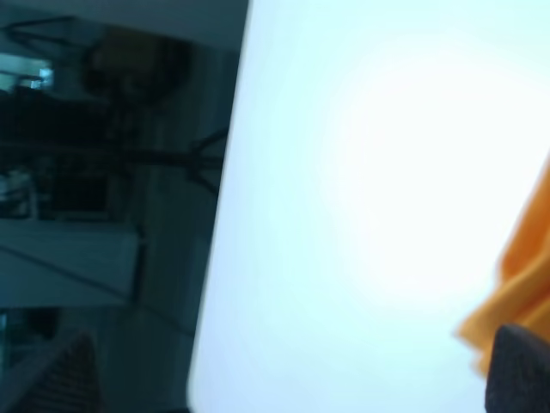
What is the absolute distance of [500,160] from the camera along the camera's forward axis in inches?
11.08

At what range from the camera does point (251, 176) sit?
1.780 feet

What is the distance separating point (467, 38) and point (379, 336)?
19.9cm

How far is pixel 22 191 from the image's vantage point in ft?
8.46

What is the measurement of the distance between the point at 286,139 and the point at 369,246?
15.1 cm

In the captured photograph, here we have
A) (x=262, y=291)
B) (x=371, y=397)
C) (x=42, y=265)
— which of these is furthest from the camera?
(x=42, y=265)

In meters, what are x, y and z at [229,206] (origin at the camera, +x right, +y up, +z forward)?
(-0.054, 0.001, 0.590)

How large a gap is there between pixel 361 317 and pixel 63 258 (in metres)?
2.25

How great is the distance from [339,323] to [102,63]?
231.8cm

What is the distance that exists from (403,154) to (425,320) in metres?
0.11

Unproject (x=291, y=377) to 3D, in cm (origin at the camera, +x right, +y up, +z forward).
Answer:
(1.3, -14.9, 46.1)

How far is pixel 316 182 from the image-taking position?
43.6 centimetres

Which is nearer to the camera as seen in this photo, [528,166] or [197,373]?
[528,166]

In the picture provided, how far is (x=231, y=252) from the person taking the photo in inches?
22.77

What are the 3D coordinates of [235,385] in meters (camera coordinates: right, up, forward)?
(-0.044, -0.188, 0.556)

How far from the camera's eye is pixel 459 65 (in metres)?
0.31

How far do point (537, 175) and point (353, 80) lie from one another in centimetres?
17.1

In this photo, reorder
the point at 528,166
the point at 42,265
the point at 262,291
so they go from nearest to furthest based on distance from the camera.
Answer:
the point at 528,166, the point at 262,291, the point at 42,265

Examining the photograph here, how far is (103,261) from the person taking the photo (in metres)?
2.48

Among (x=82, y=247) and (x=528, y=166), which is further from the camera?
(x=82, y=247)

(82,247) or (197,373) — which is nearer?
(197,373)

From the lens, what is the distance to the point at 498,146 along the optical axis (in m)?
0.28

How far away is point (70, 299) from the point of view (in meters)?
2.47
